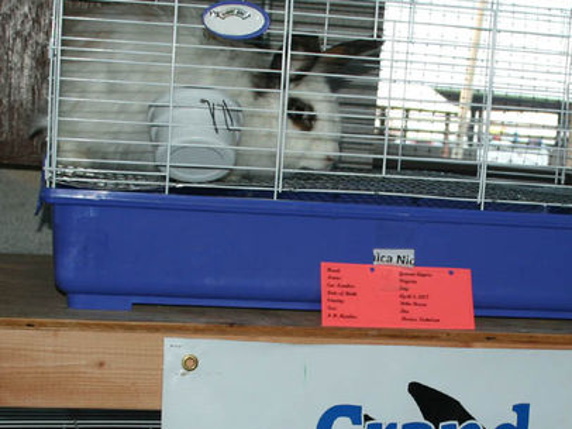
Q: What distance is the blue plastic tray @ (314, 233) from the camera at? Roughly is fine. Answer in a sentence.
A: The distance between the camera and the blue plastic tray @ (314, 233) comes out to 1.7 m.
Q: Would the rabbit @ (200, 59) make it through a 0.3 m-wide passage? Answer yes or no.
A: yes
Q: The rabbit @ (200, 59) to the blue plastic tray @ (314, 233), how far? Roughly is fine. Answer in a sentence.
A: Between the rabbit @ (200, 59) and the blue plastic tray @ (314, 233), the distance is 0.3 m.
